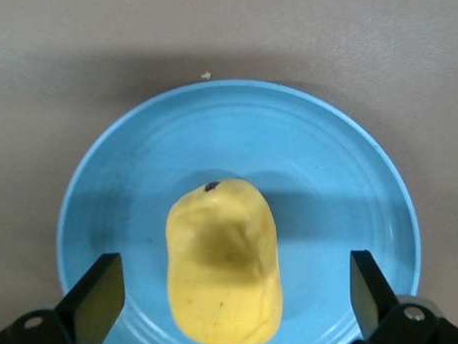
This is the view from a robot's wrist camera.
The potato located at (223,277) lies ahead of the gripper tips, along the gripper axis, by 1.6 centimeters.
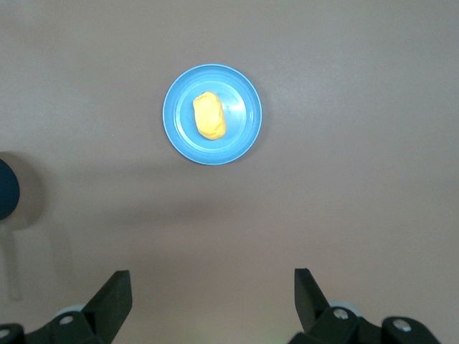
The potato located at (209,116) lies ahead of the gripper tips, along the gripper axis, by 37.6 centimeters.
